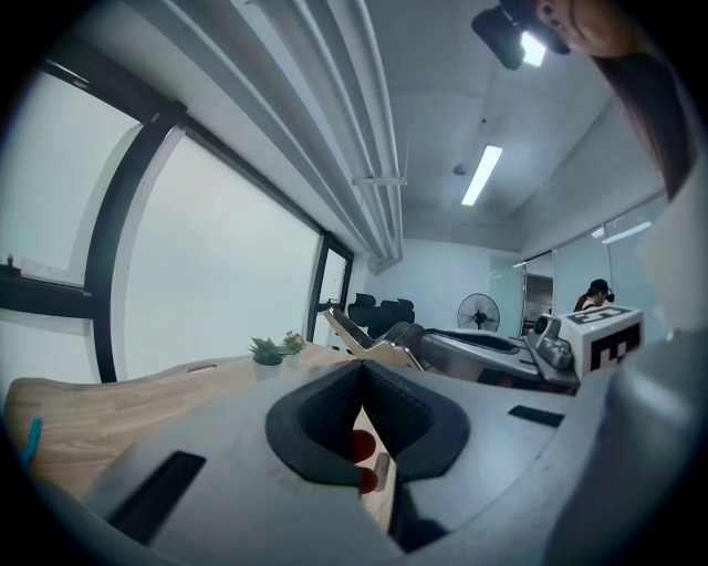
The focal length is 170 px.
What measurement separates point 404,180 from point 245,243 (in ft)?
3.894

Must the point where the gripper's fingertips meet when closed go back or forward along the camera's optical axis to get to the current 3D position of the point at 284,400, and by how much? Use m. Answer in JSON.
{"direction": "back", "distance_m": 0.055}

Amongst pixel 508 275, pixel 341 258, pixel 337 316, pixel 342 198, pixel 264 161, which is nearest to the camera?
pixel 337 316

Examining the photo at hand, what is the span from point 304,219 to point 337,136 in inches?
32.95

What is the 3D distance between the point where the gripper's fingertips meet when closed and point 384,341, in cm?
4.3

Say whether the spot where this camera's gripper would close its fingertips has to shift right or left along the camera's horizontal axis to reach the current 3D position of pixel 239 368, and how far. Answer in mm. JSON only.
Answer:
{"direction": "left", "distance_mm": 485}

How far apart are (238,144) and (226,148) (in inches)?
3.50

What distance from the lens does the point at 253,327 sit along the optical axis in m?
1.137

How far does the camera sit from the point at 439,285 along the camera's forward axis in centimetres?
311.0

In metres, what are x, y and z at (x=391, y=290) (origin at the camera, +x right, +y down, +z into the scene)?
(0.716, 0.195, 3.371)

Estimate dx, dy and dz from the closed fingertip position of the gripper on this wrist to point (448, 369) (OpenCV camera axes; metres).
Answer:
(0.071, 0.023, 0.013)

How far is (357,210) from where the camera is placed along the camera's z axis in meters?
1.747

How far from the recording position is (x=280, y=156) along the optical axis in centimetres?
74.5

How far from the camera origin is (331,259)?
7.134 ft

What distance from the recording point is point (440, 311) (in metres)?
3.028

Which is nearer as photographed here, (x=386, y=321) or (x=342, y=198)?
(x=342, y=198)

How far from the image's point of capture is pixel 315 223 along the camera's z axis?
164.7 centimetres

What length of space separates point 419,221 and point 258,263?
3343 millimetres

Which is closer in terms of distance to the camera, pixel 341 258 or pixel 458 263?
pixel 341 258

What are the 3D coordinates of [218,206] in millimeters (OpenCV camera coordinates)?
(-791, -430, 751)

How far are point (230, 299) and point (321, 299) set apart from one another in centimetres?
120.1

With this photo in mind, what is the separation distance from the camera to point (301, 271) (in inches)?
64.50

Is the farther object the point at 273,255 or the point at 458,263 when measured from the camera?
the point at 458,263

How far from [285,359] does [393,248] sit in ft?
8.229

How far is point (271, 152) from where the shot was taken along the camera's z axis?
2.321 ft

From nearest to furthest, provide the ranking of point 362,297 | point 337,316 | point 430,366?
point 430,366, point 337,316, point 362,297

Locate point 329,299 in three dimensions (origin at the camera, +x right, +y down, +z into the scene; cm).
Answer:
(-37.2, 25.3, 226.7)
